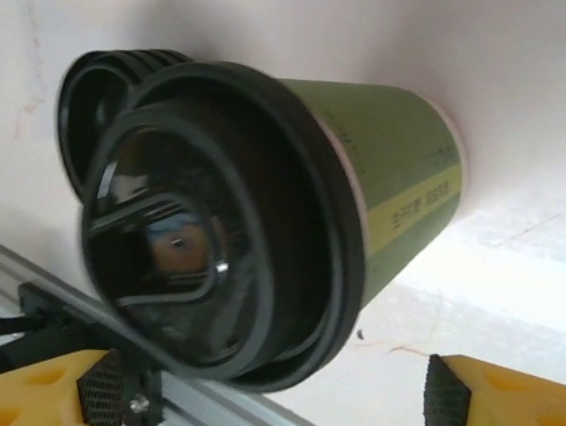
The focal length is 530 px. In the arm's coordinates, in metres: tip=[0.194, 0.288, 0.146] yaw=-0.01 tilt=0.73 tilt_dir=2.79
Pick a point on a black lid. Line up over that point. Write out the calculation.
Black lid: at (222, 234)
Going straight down, the gripper lands at: (369, 312)
Gap right in the picture ~ -0.029 m
Gap up in the picture ~ 0.016 m
Picture right, in the arm's axes = (cos(yaw), sin(yaw)) = (cos(-0.01), sin(-0.01)) = (1.000, -0.010)
Picture up, in the arm's axes = (-sin(yaw), cos(yaw)) = (0.010, 1.000)
Move = gap right * picture right + gap up * picture up = -0.029 * (1.000, -0.010) + 0.016 * (0.010, 1.000) = (-0.029, 0.016) m
New position = tip + move = (0.194, 0.288) + (-0.029, 0.016) = (0.165, 0.304) m
Length of the move = sqrt((-0.029)**2 + 0.016**2) = 0.033 m
Lined up already (within 0.02 m)? 0.033 >= 0.02, so no
